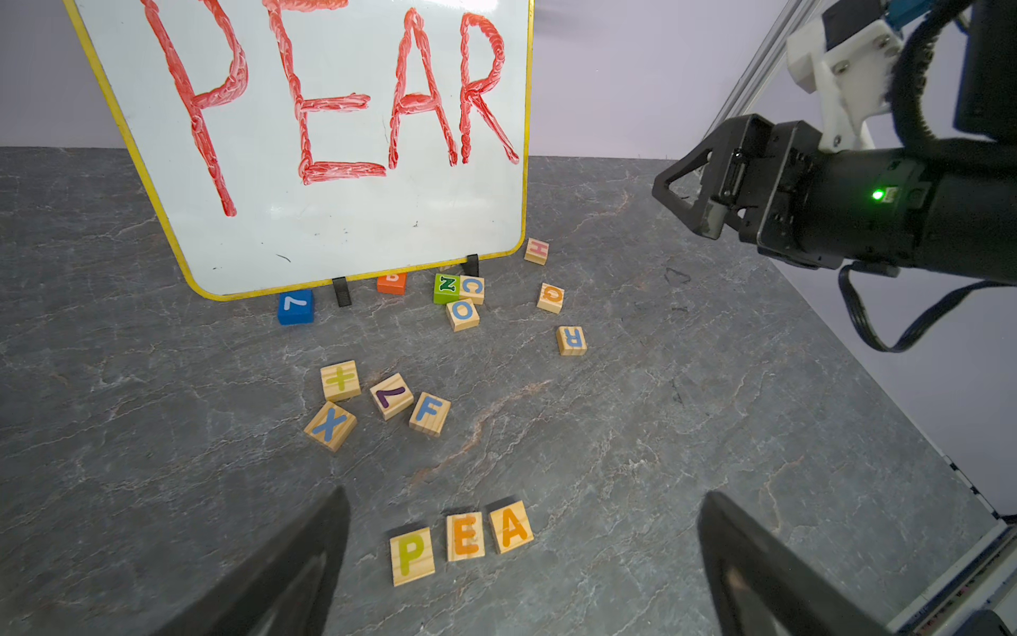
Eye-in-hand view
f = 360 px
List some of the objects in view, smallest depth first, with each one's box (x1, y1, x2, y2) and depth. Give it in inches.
wooden letter block: [390, 528, 435, 587], 10.7 in
wooden letter block: [447, 512, 485, 562], 11.2 in
wooden letter block: [490, 501, 533, 553], 11.8 in
wooden letter block: [305, 402, 356, 453], 12.2 in
whiteboard: [65, 0, 532, 299], 12.5 in
wooden letter block: [320, 361, 361, 402], 13.1 in
wooden letter block: [409, 392, 451, 437], 13.2 in
wooden letter block: [370, 373, 414, 421], 13.2 in
blue block: [278, 289, 314, 325], 14.4 in
wooden letter block: [446, 299, 480, 332], 16.0 in
wooden letter block: [377, 273, 407, 295], 16.1 in
green block: [434, 273, 460, 305], 16.4 in
wooden letter block: [557, 326, 588, 356], 16.6 in
wooden letter block: [459, 276, 486, 305], 17.0 in
wooden letter block: [537, 284, 564, 314], 17.8 in
wooden letter block: [524, 238, 549, 266], 19.4 in

